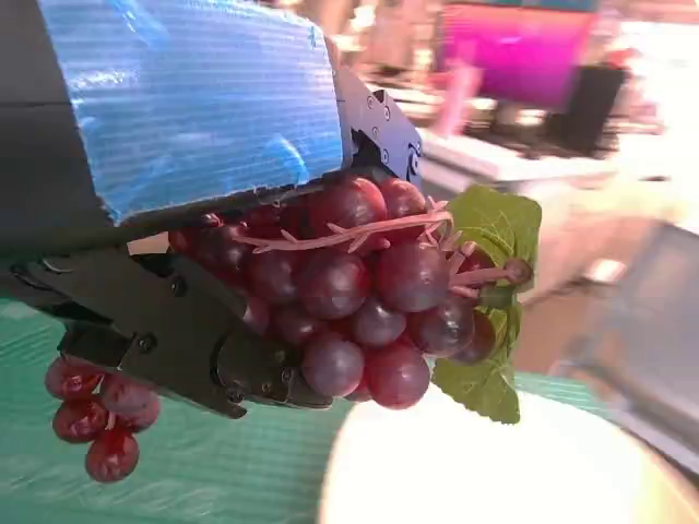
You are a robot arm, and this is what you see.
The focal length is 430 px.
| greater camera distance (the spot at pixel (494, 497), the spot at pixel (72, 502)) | spot at pixel (494, 497) |
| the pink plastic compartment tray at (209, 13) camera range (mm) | Not found |
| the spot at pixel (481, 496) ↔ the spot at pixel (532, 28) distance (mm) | 1890 |
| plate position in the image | (492, 469) |
